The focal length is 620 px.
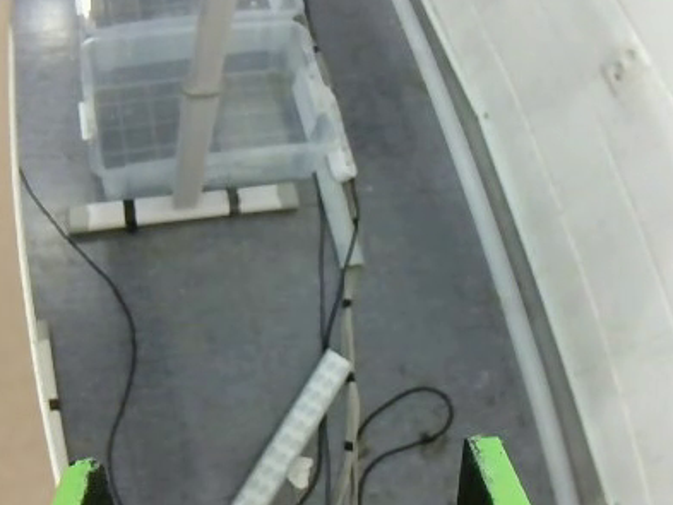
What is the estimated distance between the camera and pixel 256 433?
1.179 metres

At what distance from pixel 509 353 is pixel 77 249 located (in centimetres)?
98.9

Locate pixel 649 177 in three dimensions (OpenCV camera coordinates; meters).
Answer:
(0.588, -0.150, 1.071)

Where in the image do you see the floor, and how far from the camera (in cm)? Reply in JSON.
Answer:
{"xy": [180, 324], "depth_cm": 123.1}

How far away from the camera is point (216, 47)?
84.7cm

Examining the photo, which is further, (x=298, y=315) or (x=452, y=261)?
(x=452, y=261)

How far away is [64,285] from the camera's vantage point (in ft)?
3.928

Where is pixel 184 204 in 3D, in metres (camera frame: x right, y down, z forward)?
(-0.321, -0.104, 1.292)

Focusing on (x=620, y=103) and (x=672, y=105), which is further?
(x=620, y=103)

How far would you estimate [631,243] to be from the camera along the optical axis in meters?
1.136

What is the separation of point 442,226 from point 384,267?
0.196 m

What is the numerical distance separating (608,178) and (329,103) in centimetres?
62.9

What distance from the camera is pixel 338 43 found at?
1641 mm

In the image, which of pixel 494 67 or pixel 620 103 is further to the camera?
pixel 494 67

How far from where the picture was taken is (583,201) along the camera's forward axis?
49.25 inches

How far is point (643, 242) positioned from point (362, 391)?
64.3 centimetres

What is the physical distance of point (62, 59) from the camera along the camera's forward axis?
4.622ft

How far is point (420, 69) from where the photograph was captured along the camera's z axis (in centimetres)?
167.6
